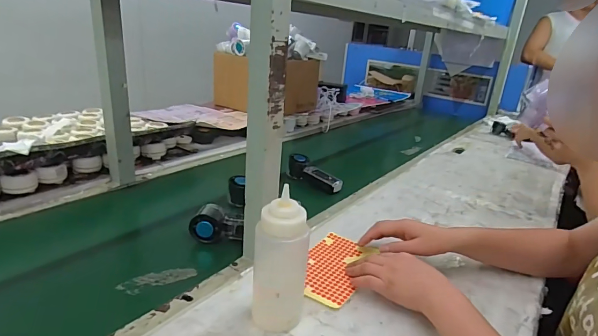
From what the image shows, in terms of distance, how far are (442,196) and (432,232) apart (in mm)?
402

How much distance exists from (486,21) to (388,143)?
731 millimetres

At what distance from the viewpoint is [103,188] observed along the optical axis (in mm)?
884

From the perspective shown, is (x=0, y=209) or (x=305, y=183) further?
(x=305, y=183)

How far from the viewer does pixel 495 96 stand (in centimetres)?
239.0

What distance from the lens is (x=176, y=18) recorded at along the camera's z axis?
2.430 metres

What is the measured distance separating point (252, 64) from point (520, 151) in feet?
4.793

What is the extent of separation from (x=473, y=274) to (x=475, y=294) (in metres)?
0.066

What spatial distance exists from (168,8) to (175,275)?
7.209ft

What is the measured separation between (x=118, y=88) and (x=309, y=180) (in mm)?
502

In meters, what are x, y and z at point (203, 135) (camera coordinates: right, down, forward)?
(-0.319, -0.109, 1.267)

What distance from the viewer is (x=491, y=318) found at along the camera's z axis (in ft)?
1.795

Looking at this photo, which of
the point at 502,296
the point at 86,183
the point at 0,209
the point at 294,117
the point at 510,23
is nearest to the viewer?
the point at 502,296

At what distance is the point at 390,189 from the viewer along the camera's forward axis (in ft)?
3.285

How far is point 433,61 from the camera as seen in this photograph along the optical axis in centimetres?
269.4

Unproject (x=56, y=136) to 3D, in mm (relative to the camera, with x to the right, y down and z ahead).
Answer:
(-579, -75, 915)

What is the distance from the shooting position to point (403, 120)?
245.1 centimetres

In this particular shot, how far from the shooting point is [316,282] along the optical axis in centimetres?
59.7

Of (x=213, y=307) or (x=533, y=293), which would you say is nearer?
(x=213, y=307)

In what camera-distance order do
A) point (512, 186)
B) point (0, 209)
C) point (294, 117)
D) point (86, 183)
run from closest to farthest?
1. point (0, 209)
2. point (86, 183)
3. point (512, 186)
4. point (294, 117)

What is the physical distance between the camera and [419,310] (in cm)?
50.4

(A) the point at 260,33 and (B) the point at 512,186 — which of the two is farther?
(B) the point at 512,186

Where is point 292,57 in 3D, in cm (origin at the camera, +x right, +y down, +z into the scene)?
(-2.6, -44.6, 151.2)
